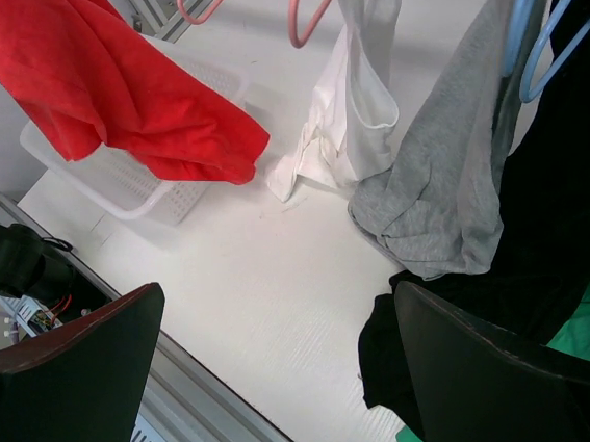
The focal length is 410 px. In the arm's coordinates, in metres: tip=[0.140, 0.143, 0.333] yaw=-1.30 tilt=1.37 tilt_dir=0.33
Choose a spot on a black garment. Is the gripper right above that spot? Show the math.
Black garment: at (556, 192)
Where the gripper would land: (372, 396)
Error right in the image ≈ 0.197 m
Error up in the image ≈ 0.163 m
Image right, in the arm's axes = (cos(yaw), sin(yaw)) = (cos(-1.30), sin(-1.30)) = (0.267, -0.964)
Image up, in the arm's axes = (-sin(yaw), cos(yaw)) = (0.964, 0.267)
Move = error right * image right + error up * image up = 0.197 * (0.267, -0.964) + 0.163 * (0.964, 0.267) = (0.210, -0.146) m
Goal = tip + move = (0.140, 0.143) + (0.210, -0.146) = (0.350, -0.003) m
Length of the move = sqrt(0.210^2 + (-0.146)^2) = 0.256 m
Lined up (within 0.02 m)? 0.256 >= 0.02, so no
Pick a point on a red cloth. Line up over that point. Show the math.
Red cloth: at (86, 78)
Where the gripper would land: (372, 396)
Error right in the image ≈ -0.194 m
Error up in the image ≈ 0.242 m
Image right, in the arm's axes = (cos(yaw), sin(yaw)) = (cos(-1.30), sin(-1.30)) = (0.267, -0.964)
Image up, in the arm's axes = (-sin(yaw), cos(yaw)) = (0.964, 0.267)
Move = error right * image right + error up * image up = -0.194 * (0.267, -0.964) + 0.242 * (0.964, 0.267) = (0.181, 0.252) m
Goal = tip + move = (0.140, 0.143) + (0.181, 0.252) = (0.321, 0.395) m
Length of the move = sqrt(0.181^2 + 0.252^2) = 0.310 m
Lined up already (within 0.02 m)? 0.310 >= 0.02, so no
